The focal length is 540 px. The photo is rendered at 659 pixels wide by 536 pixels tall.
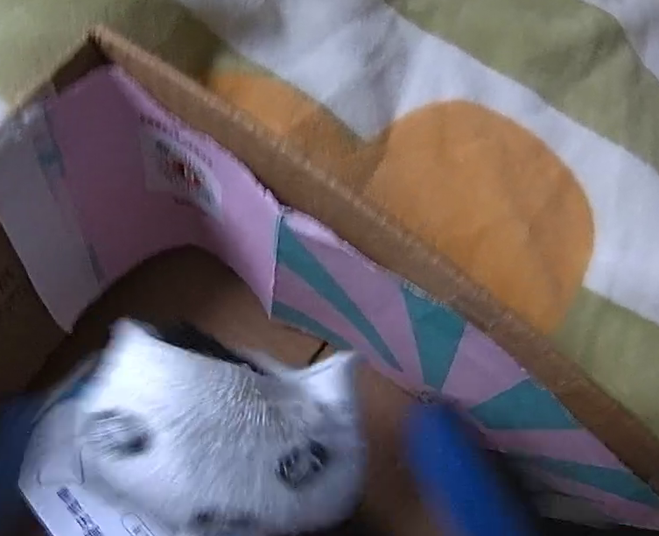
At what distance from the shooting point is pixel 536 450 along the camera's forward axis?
138 mm

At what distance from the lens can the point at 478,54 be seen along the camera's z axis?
0.24m

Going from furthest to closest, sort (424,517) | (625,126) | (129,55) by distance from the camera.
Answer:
(625,126), (424,517), (129,55)

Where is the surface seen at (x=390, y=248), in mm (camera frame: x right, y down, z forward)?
(13, -4, 110)

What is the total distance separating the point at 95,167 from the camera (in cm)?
13.8

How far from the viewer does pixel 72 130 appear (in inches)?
4.84

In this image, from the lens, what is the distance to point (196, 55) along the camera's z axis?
0.664 ft

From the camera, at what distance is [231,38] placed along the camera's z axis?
0.21 meters

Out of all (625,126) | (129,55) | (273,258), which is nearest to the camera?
(129,55)

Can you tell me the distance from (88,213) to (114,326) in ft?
0.18

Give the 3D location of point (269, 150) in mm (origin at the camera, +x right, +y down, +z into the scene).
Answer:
(-12, -25, 111)

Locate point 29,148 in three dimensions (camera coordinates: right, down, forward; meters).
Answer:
(-0.073, -0.030, 0.115)

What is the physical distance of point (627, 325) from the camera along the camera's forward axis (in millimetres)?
221

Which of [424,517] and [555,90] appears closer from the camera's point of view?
[424,517]

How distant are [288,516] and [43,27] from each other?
0.617 feet

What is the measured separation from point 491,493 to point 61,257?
0.13 metres

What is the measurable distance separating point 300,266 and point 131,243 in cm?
6.9

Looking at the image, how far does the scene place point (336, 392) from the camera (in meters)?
0.16

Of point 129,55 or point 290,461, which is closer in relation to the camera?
point 129,55

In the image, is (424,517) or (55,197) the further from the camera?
(424,517)

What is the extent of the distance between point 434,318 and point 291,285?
49mm

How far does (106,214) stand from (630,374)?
225 millimetres

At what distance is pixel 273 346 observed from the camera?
0.640 ft
